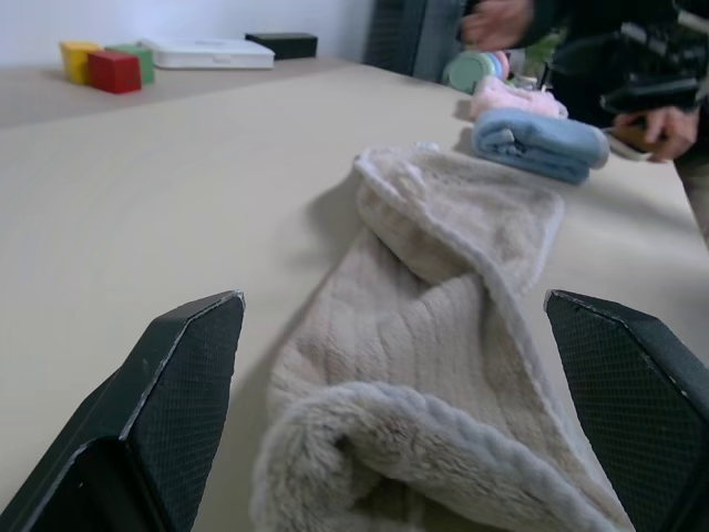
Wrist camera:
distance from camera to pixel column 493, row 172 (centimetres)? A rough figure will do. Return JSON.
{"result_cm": 45}

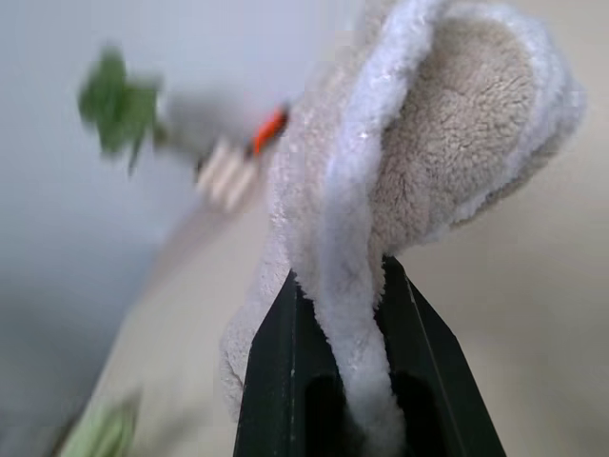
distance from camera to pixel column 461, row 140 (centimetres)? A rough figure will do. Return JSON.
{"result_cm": 7}

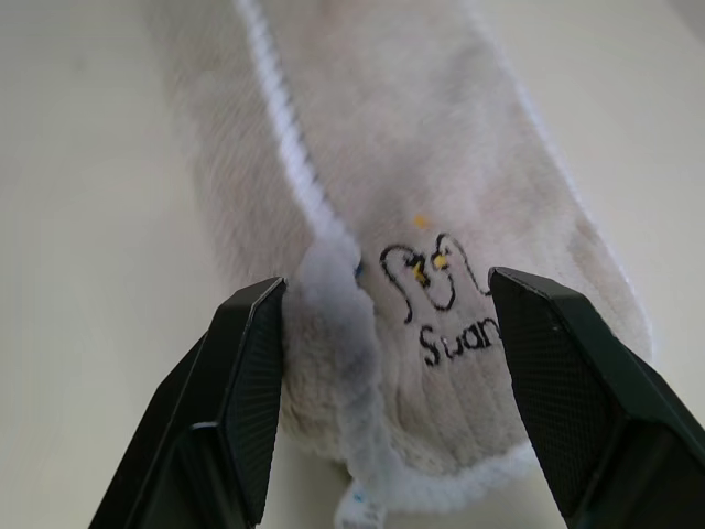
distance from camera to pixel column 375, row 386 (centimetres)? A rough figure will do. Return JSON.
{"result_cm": 9}

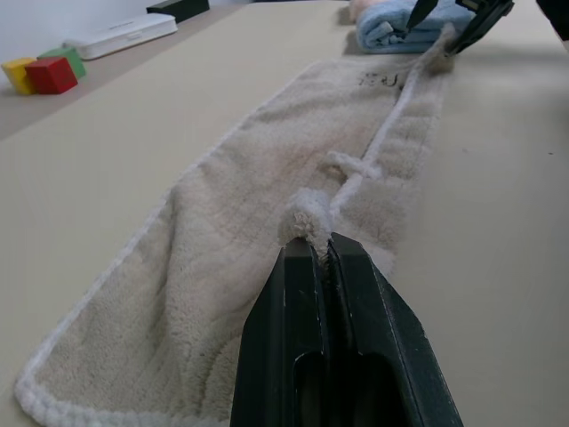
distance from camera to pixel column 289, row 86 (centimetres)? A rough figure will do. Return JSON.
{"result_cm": 39}

